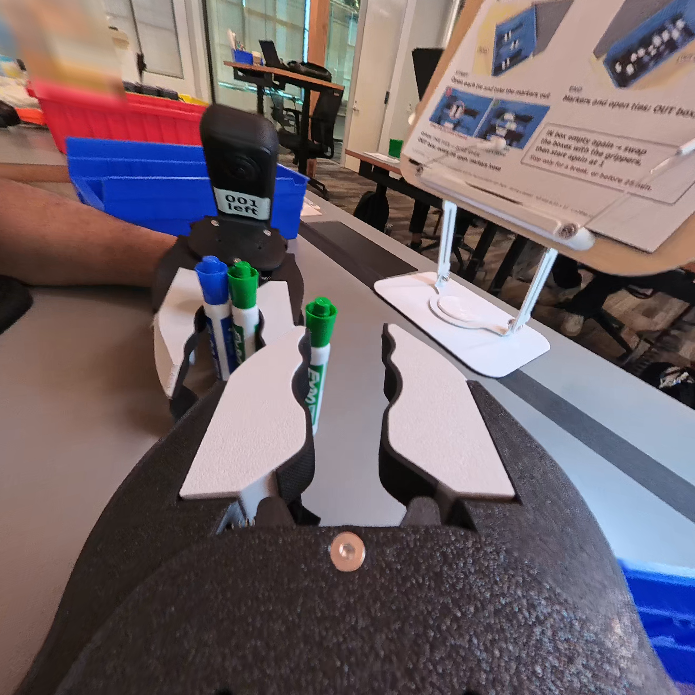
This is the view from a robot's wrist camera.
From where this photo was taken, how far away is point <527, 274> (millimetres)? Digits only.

2617

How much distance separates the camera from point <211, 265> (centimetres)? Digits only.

17.6

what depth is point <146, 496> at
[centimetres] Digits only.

6.1

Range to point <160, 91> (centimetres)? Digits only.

82.6

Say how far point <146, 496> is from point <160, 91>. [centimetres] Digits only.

118.1

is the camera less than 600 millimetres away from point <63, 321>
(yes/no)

yes

